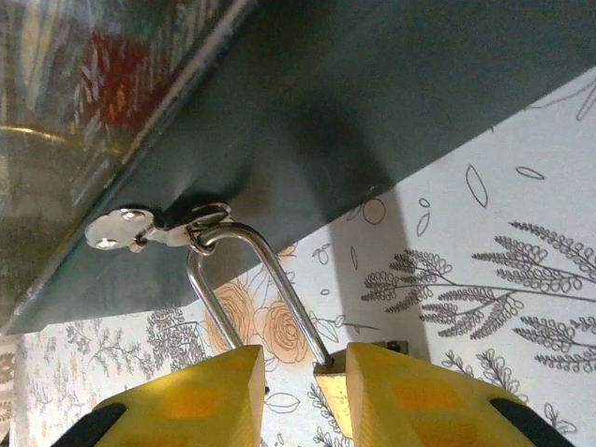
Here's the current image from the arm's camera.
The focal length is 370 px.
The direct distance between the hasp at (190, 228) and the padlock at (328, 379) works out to sixty millimetres.
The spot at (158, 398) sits sixty-six millimetres from the camera.
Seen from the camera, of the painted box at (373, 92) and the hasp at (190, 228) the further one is the hasp.
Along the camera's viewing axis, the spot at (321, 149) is eighty-six millimetres out.
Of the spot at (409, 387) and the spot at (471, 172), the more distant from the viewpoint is the spot at (471, 172).
